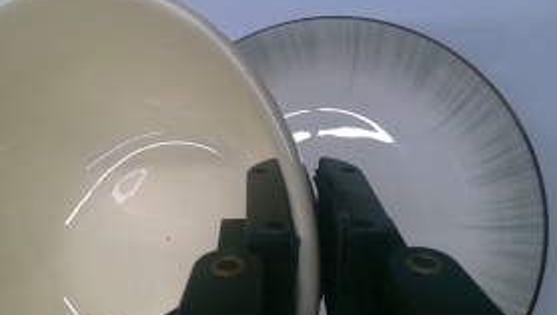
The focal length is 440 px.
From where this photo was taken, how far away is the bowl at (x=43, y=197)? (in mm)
It's 150 millimeters away.
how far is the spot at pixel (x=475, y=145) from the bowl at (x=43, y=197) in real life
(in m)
Close to 0.173 meters.
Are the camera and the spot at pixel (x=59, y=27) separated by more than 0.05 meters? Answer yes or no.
Yes
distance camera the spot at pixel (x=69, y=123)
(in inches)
Roughly 5.5 inches from the viewpoint.
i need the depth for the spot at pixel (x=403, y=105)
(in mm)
It's about 203 millimeters away.
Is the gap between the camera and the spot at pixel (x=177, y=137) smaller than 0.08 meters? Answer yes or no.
No
